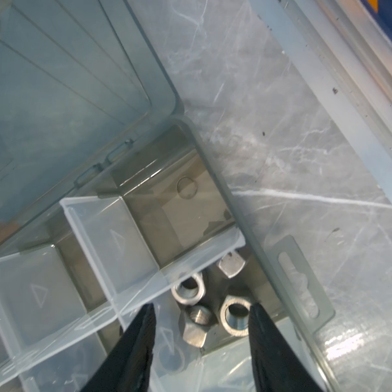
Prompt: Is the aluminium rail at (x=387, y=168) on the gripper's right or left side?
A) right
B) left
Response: A)

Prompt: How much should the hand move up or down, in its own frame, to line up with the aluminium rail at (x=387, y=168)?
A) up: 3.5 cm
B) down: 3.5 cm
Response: A)

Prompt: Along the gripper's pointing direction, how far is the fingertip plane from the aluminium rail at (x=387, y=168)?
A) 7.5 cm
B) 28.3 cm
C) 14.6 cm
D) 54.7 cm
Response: A)

